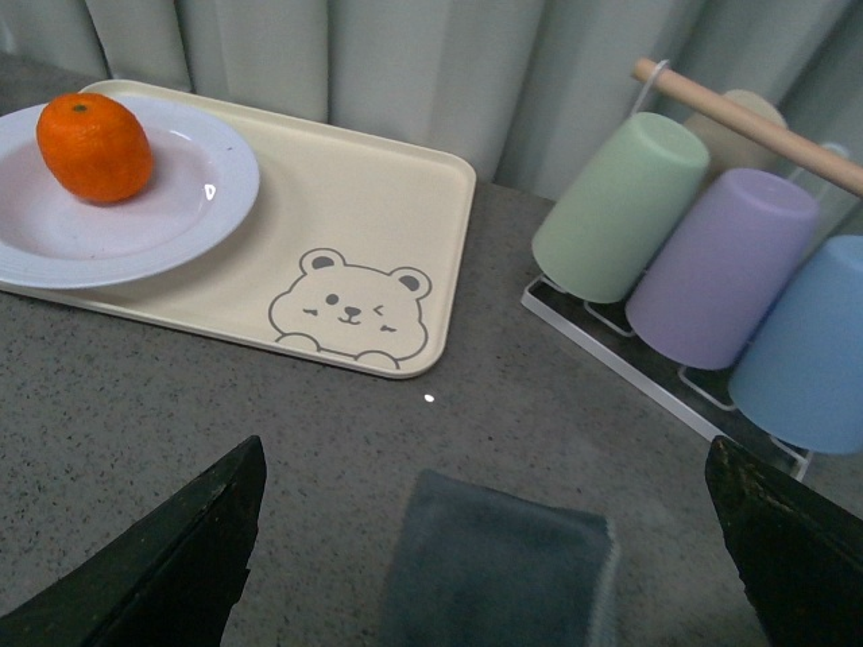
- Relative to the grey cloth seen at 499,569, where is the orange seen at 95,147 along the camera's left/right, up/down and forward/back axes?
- Left 27.7cm / up 25.8cm / forward 9.5cm.
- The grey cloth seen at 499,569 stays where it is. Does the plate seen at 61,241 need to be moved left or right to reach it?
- Right.
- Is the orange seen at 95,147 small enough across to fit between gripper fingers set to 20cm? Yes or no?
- Yes.
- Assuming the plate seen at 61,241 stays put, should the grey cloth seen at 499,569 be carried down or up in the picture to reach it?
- Up.
